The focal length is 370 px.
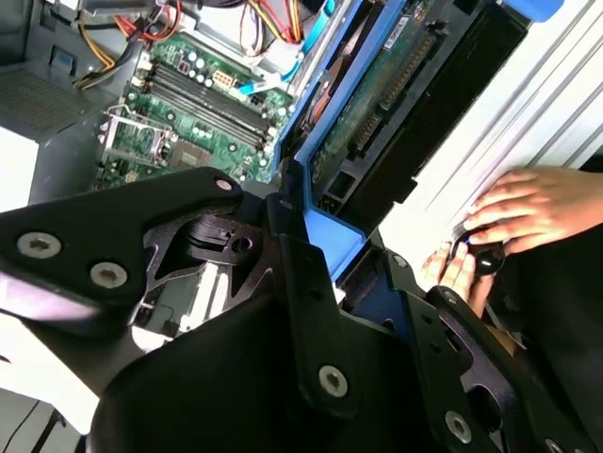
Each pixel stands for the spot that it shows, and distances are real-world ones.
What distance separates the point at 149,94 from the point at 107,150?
7.6 cm

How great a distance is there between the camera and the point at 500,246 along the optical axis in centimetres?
47.7

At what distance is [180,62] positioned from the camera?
375 mm

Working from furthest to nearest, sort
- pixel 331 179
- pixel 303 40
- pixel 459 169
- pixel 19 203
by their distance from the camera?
1. pixel 459 169
2. pixel 303 40
3. pixel 19 203
4. pixel 331 179

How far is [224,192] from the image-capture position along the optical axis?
0.106 metres

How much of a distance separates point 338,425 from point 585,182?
20.42 inches

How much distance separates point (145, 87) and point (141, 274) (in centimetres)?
37.0

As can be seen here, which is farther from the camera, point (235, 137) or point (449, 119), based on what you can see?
point (235, 137)

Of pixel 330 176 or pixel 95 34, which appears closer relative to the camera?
pixel 330 176

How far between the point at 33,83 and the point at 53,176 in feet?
0.310

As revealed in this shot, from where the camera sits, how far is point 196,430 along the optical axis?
0.055 m

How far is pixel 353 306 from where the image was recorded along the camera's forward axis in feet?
0.418

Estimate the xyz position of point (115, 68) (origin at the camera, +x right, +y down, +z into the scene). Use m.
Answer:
(-0.186, -0.157, 0.371)

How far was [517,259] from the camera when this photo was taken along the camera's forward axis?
763 millimetres

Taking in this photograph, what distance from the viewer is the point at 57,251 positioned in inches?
2.56

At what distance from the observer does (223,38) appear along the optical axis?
379 mm

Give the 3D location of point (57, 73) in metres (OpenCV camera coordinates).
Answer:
(-0.256, -0.160, 0.389)

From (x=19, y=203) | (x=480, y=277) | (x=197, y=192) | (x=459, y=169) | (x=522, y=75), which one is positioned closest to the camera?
(x=197, y=192)

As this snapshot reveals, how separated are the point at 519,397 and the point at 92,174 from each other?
470 mm

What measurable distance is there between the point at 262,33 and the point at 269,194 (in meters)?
0.290

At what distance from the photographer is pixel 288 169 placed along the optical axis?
149mm

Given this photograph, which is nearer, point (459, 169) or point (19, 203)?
point (19, 203)

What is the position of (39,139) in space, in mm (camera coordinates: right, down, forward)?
(-203, -66, 287)
